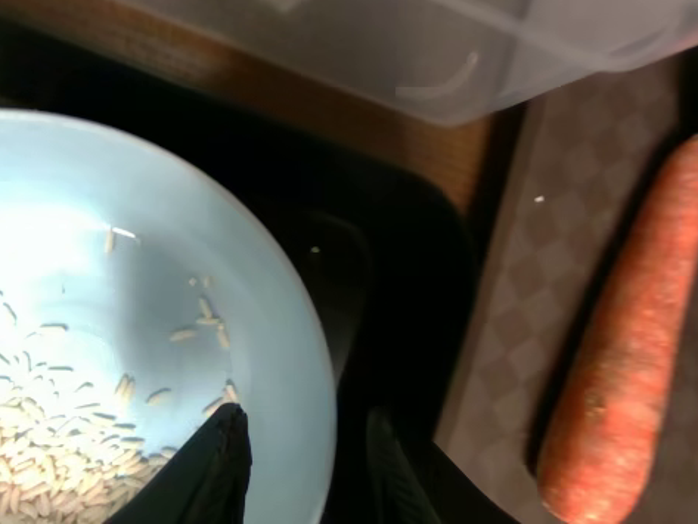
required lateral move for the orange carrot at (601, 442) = right
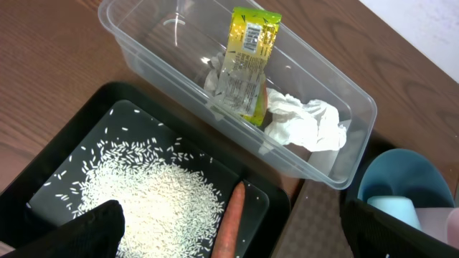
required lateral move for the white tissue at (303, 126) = right
